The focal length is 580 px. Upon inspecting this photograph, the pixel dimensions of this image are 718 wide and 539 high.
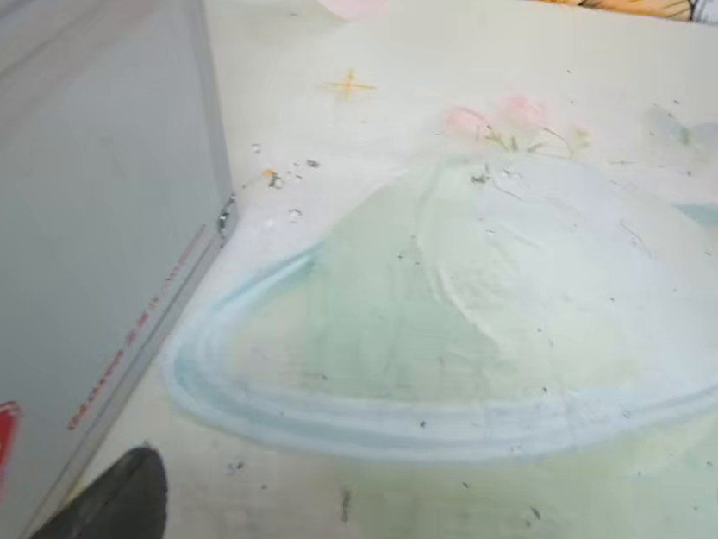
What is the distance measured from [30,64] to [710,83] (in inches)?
13.98

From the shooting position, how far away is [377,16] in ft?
1.182

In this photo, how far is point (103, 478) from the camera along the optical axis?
0.095 m

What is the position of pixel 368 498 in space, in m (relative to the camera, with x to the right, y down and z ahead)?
(0.005, 0.064, 0.195)

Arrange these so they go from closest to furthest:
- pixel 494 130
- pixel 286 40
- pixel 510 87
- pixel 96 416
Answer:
1. pixel 96 416
2. pixel 494 130
3. pixel 510 87
4. pixel 286 40

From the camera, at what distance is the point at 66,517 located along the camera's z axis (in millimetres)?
88

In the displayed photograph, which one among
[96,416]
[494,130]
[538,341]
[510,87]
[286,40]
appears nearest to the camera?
[96,416]

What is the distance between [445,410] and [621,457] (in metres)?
0.061

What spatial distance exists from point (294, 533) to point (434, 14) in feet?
0.967

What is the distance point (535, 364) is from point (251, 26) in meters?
0.254

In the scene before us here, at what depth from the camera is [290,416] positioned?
0.689 feet

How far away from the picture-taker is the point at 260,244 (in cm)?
25.3

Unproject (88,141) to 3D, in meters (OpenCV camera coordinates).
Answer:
(-0.067, -0.032, 0.158)

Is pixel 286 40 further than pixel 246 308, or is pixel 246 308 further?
pixel 286 40

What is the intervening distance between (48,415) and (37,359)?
19 millimetres

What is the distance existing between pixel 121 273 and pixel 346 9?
0.802ft

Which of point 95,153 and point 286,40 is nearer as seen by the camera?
point 95,153

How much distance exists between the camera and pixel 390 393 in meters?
0.214

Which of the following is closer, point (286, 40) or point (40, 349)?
point (40, 349)

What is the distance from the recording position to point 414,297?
0.236 meters

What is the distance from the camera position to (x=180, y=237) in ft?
0.709

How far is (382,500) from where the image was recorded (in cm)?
19.4

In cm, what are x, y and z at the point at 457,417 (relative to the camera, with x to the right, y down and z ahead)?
(3.5, 4.6, 20.7)
